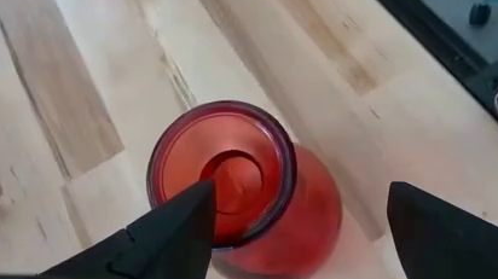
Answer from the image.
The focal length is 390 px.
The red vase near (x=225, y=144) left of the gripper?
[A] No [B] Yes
[B] Yes
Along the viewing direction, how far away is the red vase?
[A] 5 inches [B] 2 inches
[A] 5 inches
